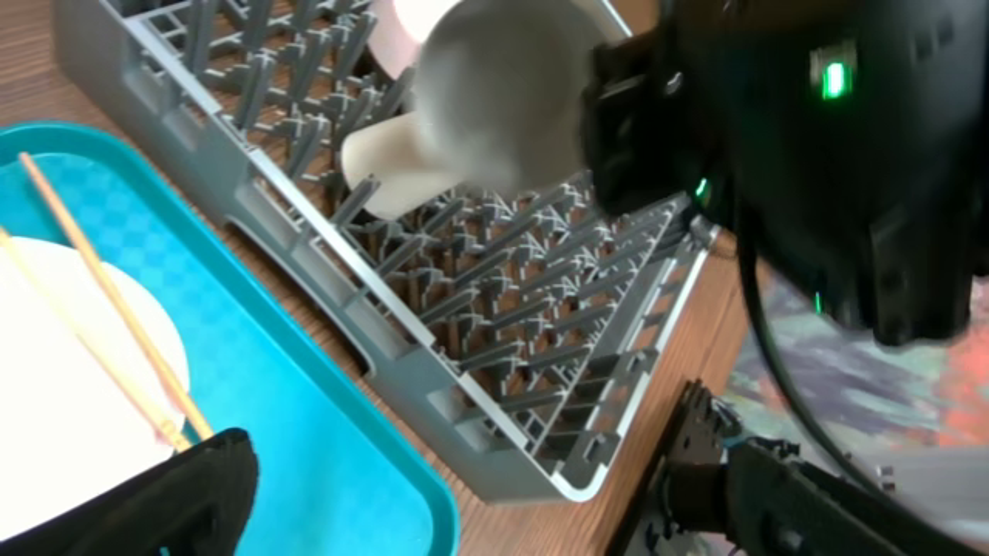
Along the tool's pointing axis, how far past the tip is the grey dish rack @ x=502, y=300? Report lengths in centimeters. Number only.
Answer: 35.4
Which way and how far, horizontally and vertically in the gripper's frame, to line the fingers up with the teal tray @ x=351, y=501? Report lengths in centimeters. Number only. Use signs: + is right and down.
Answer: (-10.3, 22.9)
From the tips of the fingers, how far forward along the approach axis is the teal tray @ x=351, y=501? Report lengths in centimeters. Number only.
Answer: 18.1
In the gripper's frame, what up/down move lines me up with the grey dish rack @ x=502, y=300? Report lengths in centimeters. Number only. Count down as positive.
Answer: 15.9
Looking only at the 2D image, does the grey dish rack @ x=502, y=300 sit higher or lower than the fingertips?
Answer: higher
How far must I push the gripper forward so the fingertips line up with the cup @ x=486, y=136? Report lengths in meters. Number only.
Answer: 0.250
